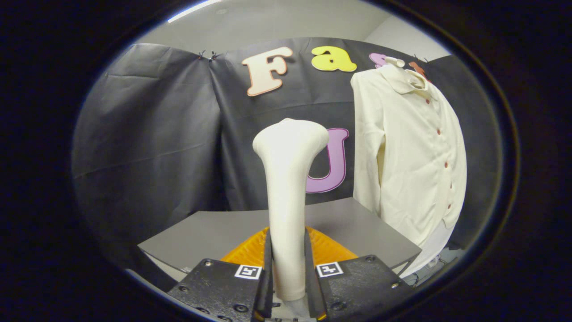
viewer distance to the surface at (321, 230) (mm): 245
the surface at (293, 64) range from camera (mm): 540
real distance the surface at (412, 190) to the surface at (323, 64) (mm): 710
